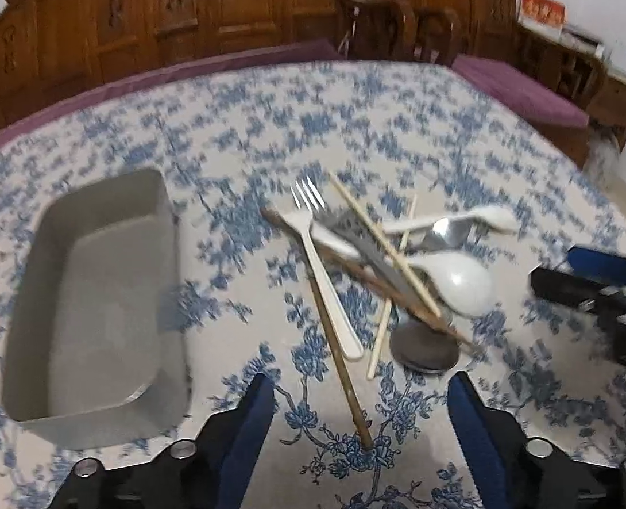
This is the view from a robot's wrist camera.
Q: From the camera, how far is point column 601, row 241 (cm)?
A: 30 cm.
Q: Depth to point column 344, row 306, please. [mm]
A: 246 mm.
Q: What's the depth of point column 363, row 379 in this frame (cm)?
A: 21 cm.
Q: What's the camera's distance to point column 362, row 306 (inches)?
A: 10 in.
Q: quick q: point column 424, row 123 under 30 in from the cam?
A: Yes.
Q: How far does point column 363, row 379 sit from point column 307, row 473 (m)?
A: 0.07 m.
